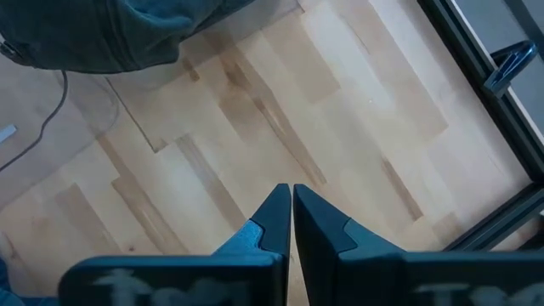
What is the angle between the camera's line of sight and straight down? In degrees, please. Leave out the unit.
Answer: 5
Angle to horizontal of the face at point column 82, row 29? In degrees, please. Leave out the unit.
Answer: 54
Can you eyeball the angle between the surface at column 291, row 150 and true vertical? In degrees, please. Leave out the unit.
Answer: 90
